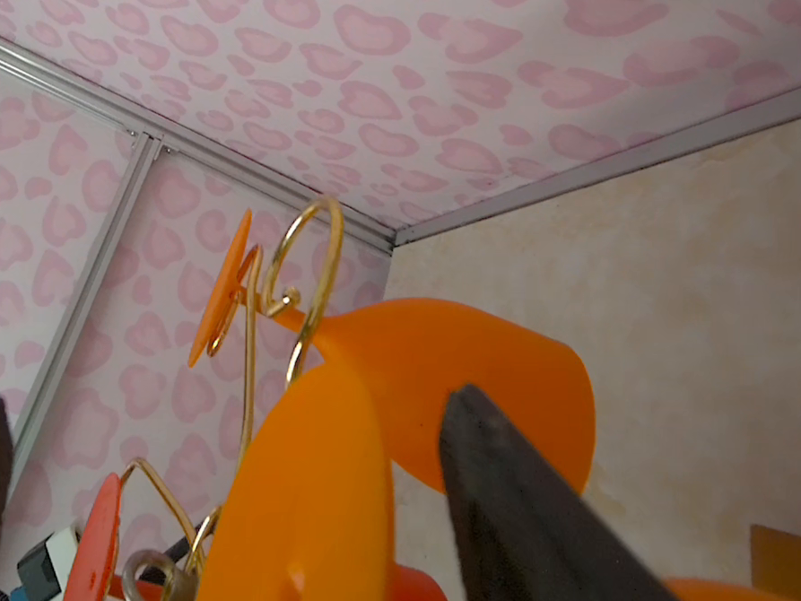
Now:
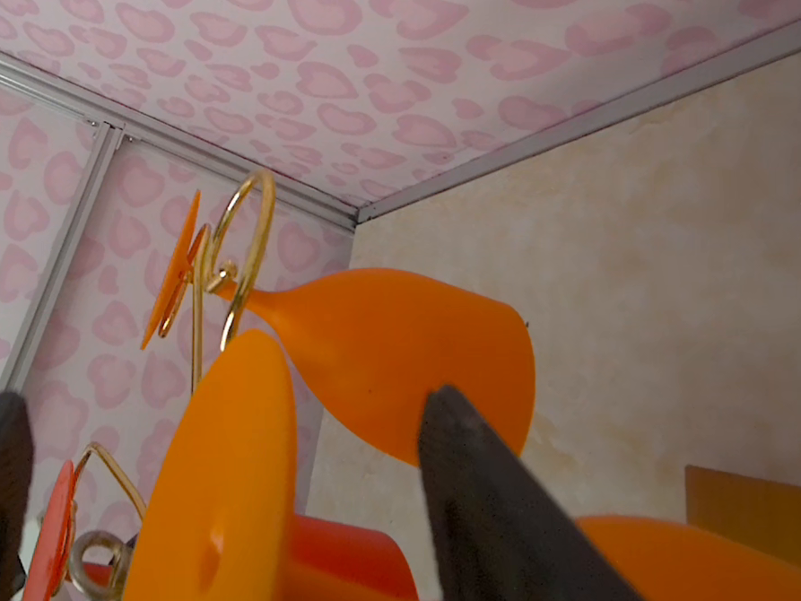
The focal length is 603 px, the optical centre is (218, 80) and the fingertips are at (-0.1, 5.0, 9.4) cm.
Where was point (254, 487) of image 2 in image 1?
[340, 529]
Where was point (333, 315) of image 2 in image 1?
[383, 343]
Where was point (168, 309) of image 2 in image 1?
[218, 328]
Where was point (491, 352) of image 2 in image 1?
[549, 393]
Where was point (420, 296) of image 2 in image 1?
[475, 330]
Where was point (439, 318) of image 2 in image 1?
[495, 355]
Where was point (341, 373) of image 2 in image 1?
[392, 404]
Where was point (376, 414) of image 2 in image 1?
[425, 449]
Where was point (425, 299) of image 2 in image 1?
[480, 334]
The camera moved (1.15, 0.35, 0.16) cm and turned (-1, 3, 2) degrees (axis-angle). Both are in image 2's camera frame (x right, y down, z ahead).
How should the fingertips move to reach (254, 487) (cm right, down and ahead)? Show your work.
Same point in image 1: (340, 529)
Lens distortion: small
With the camera's turn undone = (340, 529) rotated by (1, -3, -2) degrees = (321, 505)
Disparity in x = 321 - 254 = 67 px
Pixels from centre = 321 - 218 = 103 px
Depth = (focal length * move right - pixels from centre * move ahead) / disparity = (603 * 1.15 - 103 * 0.16) / 67 = (693.45 - 16.48) / 67 = 676.97 / 67 = 10.1 cm
Right of the camera ≈ 0.6 cm
Down from the camera ≈ 6.4 cm
From the fingertips = (right, down, depth) - fingertips = (0.6, 6.4, 10.1) - (-0.1, 5.0, 9.4) = (0.7, 1.4, 0.7) cm
Would closing now pinch that exact spot? maybe
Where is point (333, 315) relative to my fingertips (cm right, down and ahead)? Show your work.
Same point in image 1: (383, 343)
Lens distortion: small
With the camera's turn undone = (383, 343) rotated by (1, -3, -2) degrees = (357, 322)
Disparity in x = 357 - 333 = 24 px
Pixels from centre = 357 - 218 = 139 px
Depth = (focal length * move right - pixels from centre * move ahead) / disparity = (603 * 1.15 - 139 * 0.16) / 24 = (693.45 - 22.24) / 24 = 671.21 / 24 = 28.0 cm
Right of the camera ≈ 5.4 cm
Down from the camera ≈ 10.2 cm
From the fingertips = (right, down, depth) - fingertips = (5.4, 10.2, 28.0) - (-0.1, 5.0, 9.4) = (5.5, 5.2, 18.6) cm
Would closing now pinch that exact spot? no
